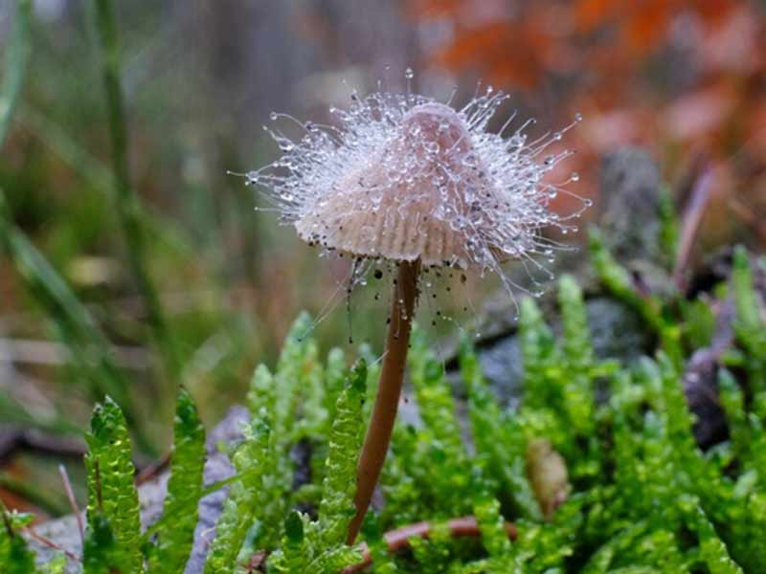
Q: Please estimate the real-world length of the mushroom at pixel (411, 209), taking its longest visible dimension. (Unit: centimeters) A rough figure will do.
A: 3
Q: What's the overall length of the mushroom stem at pixel (386, 391)? (Unit: centimeters) A rough figure will do.
A: 2
